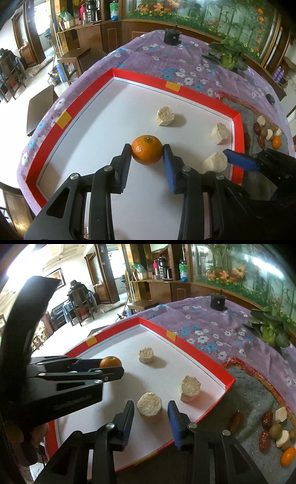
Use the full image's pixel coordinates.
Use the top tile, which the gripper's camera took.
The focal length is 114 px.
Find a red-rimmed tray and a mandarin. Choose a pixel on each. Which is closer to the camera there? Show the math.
Red-rimmed tray: pixel (140, 77), depth ~ 19.4 cm
Mandarin: pixel (147, 152), depth ~ 10.4 cm
Comparison: 10.4 < 19.4
Closer: mandarin
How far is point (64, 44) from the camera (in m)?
1.151
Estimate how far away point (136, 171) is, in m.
0.124
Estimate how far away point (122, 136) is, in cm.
14.9
